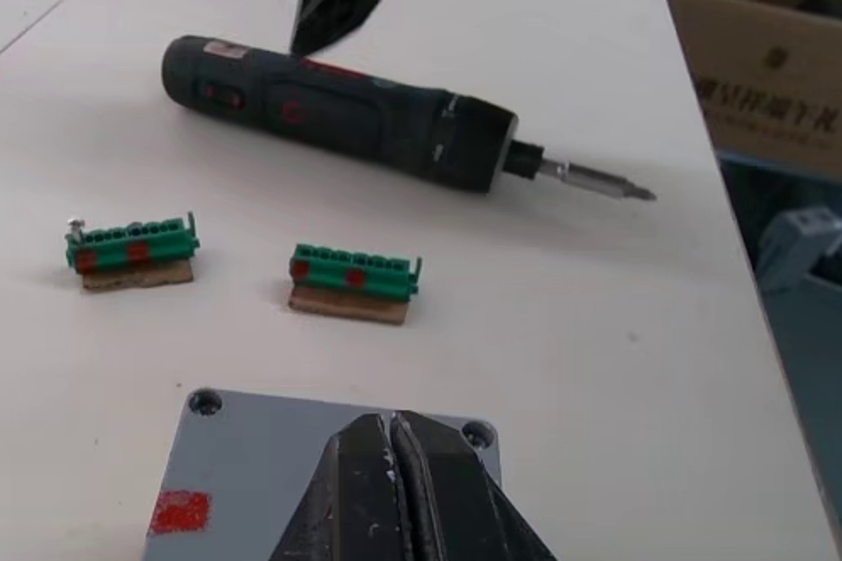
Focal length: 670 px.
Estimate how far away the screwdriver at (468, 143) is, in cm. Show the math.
Physical size ≈ 23.2 cm
Endpoints: (165, 57), (654, 197)
Apparent size = √((654 − 165)² + (197 − 57)²) = 509 px
Distance from the camera = focal length × physical size / apparent size = 670 × 23.2 / 509 = 30.5 cm
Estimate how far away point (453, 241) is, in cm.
28.5
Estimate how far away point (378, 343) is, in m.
0.246
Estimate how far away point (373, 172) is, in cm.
31.2
